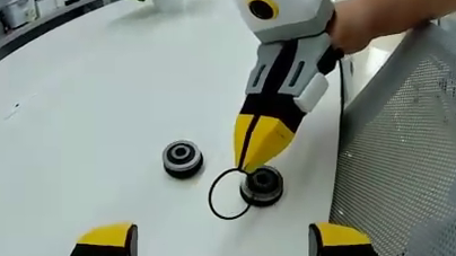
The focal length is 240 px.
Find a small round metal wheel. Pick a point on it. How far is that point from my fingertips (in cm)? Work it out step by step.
Where the fingertips would meet: at (241, 230), depth ~ 11.6 cm
Small round metal wheel: at (182, 156), depth ~ 24.5 cm
Ahead = object depth - fingertip depth = 24.5 - 11.6 = 12.9 cm
Right of the fingertips ~ -5.8 cm
Down from the fingertips ~ -1.9 cm
Straight-line distance = sqrt(ahead**2 + right**2 + down**2) = sqrt(12.9**2 + (-5.8)**2 + (-1.9)**2) = 14.3 cm
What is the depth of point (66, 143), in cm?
28.1
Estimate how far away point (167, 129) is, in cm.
30.8
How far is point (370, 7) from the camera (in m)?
0.213
